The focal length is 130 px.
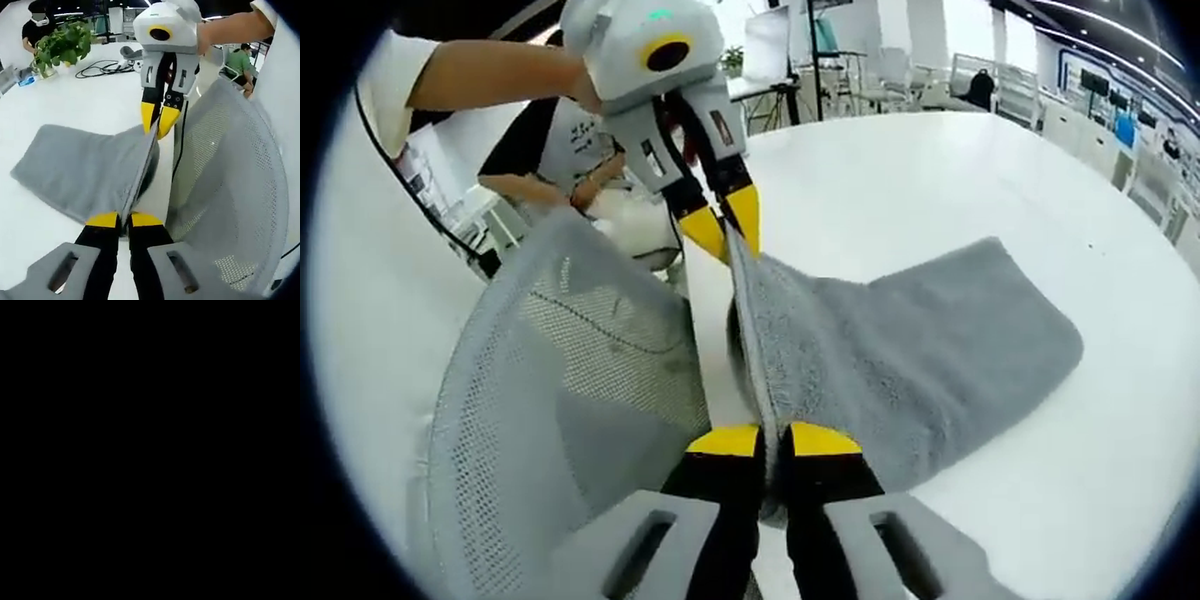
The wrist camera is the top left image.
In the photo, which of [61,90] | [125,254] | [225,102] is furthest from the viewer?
[61,90]

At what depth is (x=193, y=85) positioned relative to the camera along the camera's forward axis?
0.153m

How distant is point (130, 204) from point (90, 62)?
0.895 meters

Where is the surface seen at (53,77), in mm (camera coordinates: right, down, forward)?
(-541, -437, 532)

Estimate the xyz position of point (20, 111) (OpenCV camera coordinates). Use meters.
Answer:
(-0.546, -0.178, 0.343)

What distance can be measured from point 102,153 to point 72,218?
0.142 meters

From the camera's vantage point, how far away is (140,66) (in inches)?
20.94

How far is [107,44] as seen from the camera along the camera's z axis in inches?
45.59

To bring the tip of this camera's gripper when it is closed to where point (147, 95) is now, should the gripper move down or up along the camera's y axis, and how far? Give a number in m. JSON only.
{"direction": "up", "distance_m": 0.130}

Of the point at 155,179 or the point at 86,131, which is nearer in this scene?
the point at 155,179

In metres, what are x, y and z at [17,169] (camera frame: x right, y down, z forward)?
(-0.315, 0.048, 0.197)

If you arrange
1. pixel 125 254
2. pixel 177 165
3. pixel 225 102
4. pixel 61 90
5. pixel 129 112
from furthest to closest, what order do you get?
pixel 61 90 → pixel 129 112 → pixel 177 165 → pixel 225 102 → pixel 125 254

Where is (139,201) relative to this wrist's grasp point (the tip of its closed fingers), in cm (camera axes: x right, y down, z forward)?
(0.4, 3.8, 10.0)

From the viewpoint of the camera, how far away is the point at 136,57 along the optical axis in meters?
0.627

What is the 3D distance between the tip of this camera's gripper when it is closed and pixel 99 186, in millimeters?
120

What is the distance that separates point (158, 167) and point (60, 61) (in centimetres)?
67.0

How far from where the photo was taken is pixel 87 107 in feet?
1.196

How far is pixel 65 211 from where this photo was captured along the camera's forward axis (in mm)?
182

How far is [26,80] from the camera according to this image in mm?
483

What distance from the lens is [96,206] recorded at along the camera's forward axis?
0.197 meters

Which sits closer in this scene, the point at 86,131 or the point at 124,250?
the point at 124,250

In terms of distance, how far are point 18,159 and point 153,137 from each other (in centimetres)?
36.1

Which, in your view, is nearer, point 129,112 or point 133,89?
point 129,112

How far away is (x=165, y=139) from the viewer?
31.8 centimetres

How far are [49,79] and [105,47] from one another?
878mm

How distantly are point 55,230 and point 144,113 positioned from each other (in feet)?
0.833

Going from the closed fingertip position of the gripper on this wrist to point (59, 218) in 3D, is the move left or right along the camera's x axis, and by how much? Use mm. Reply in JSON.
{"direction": "left", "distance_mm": 139}
